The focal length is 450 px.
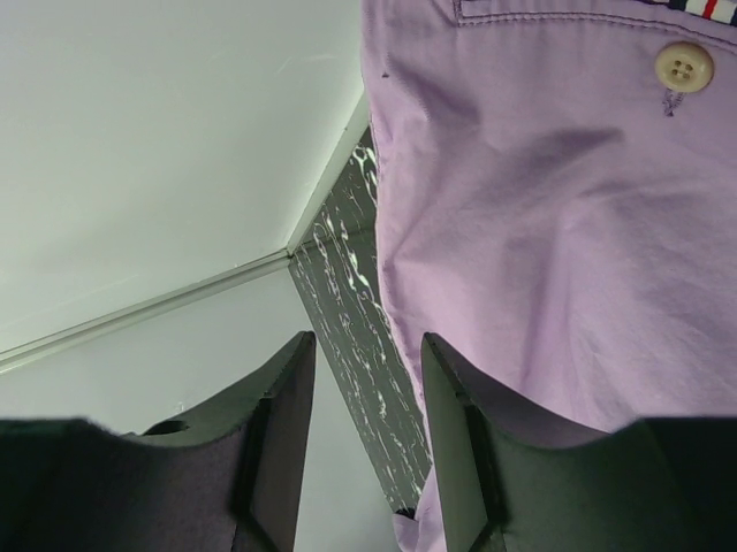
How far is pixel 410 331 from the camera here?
244 mm

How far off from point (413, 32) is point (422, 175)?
54 mm

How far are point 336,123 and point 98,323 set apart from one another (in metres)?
0.63

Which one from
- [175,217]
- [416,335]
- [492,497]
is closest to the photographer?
[492,497]

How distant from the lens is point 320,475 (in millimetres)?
871

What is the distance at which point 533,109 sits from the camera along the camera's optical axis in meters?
0.14

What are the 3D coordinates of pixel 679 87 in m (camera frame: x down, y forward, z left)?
(-0.047, 0.108, -0.075)

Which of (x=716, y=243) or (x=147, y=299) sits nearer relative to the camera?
(x=716, y=243)

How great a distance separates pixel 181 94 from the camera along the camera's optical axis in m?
0.28

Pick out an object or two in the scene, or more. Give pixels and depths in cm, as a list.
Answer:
- cloth [541,253]: 18.2 cm

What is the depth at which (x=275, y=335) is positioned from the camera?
89.4 centimetres

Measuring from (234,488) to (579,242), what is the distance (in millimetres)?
148

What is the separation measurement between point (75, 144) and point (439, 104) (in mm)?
248

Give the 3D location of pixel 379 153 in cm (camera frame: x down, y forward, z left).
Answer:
(-5.4, 19.0, -0.3)

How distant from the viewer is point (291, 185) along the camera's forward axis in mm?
542

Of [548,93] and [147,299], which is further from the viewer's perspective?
[147,299]

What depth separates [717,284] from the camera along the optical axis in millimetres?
135

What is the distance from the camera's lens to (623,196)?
14.3cm
